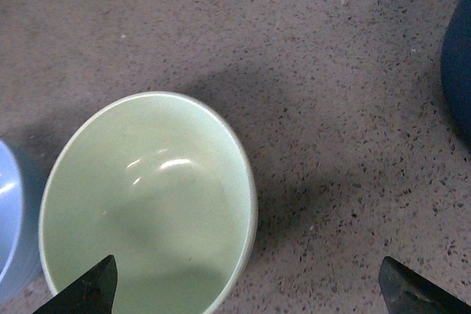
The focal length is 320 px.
Lateral offset, tool tip to the blue bowl located at column 1, row 184 (cm)? Use a full sentence. The off-center distance of the blue bowl located at column 1, row 184 from the gripper centerline is 19.6 cm left.
How far must the arm move sideways so the gripper is aligned with the green bowl located at column 151, row 188 (cm)? Use a full sentence. Taken left-right from the claw, the green bowl located at column 151, row 188 is located 5.3 cm left.
how far forward must the claw go to be level with the green bowl located at column 151, row 188
Use cm. Use a full sentence. The approach-axis offset between the TCP and the green bowl located at column 151, row 188 is 12.2 cm.
how far do I still have to push forward to be even with the blue bowl located at column 1, row 184
Use cm. Use a full sentence. Ignoring sideways offset, the blue bowl located at column 1, row 184 is ahead of the fingertips along the tool axis by 16.8 cm.
